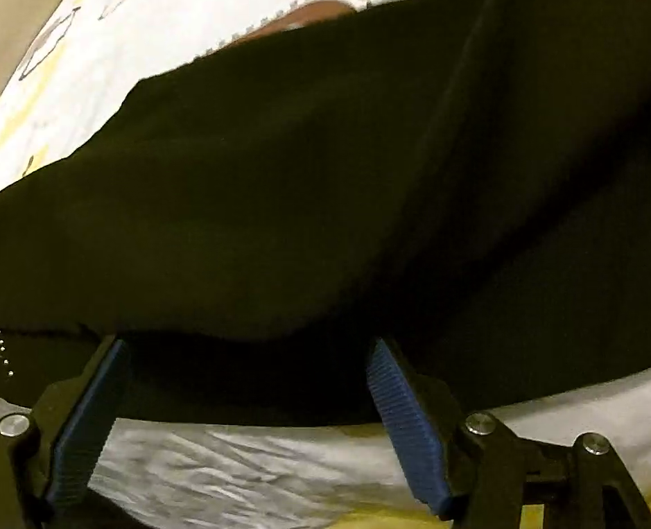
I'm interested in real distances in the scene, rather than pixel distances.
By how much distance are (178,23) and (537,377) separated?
42.7 centimetres

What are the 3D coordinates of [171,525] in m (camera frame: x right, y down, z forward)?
(-0.100, 0.191, 0.251)

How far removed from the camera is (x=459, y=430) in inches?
3.15

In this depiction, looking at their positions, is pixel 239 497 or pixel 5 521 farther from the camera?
pixel 239 497

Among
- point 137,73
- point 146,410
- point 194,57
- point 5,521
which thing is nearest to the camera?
point 5,521

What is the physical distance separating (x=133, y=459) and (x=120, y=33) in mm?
525

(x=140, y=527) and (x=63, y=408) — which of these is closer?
(x=63, y=408)

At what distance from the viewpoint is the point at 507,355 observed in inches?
4.78

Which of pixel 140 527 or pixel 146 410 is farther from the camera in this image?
pixel 140 527

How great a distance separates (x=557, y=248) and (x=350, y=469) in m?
0.102

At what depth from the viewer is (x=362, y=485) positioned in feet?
0.467

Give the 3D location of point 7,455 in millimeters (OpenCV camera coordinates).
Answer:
(-57, 38, 58)

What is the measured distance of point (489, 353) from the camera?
0.124 m

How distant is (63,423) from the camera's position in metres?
0.071

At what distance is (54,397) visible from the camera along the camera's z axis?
0.078 m

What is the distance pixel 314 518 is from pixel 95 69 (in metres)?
0.554

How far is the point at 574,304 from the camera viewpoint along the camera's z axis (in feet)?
0.378

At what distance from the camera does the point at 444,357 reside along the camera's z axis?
5.15 inches

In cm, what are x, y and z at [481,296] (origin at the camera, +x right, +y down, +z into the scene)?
(5.0, 1.1, 13.0)

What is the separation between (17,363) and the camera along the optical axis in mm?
251

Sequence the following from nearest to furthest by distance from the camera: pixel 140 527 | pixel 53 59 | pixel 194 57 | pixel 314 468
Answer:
pixel 314 468 < pixel 140 527 < pixel 194 57 < pixel 53 59

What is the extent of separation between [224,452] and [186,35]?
0.347 m

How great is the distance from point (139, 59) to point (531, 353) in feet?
1.436
